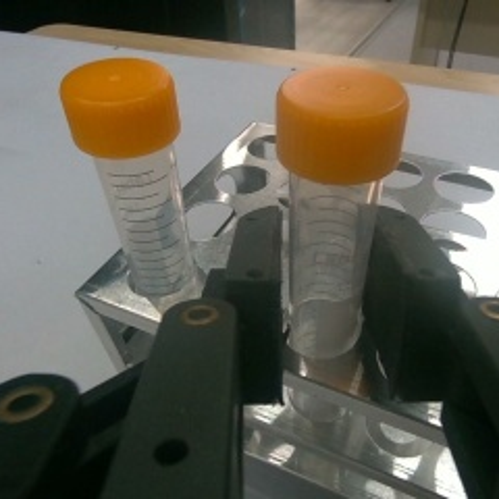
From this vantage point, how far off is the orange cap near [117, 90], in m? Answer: 0.081 m
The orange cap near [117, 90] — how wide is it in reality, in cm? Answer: 1.9 cm
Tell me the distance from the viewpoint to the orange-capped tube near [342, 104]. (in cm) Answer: 5.9 cm
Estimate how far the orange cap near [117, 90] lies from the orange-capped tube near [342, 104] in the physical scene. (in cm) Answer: 4.5 cm
